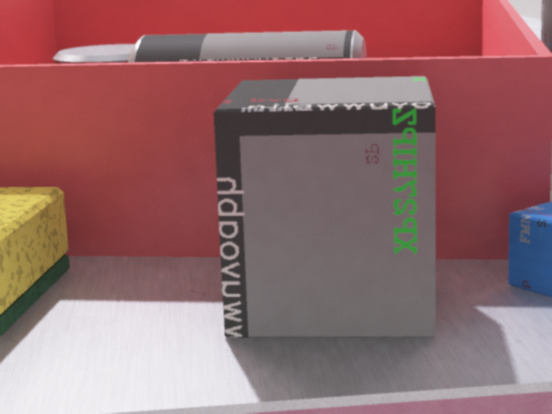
Prompt: From the camera, how far is the spot at (232, 5) in inches? Leave out the unit.
Response: 39.4

Prompt: quick q: the spot at (32, 192) farther from cam than the box at (328, 208)? Reply YES or NO.
Response: YES

Prompt: The spot at (392, 37) — depth in inches? Leave out the unit.
Response: 38.9

Prompt: Judging from the image, how far is the spot at (310, 92) from the box at (328, 208) in inches? Leave out the unit.
Response: 1.7

Prompt: I'm trying to tell which is farther from the camera, the spot at (310, 92) or the spot at (42, 22).
Response: spot at (42, 22)

Prompt: The spot at (88, 1) closer than the spot at (246, 395)? Reply YES or NO.
Response: NO

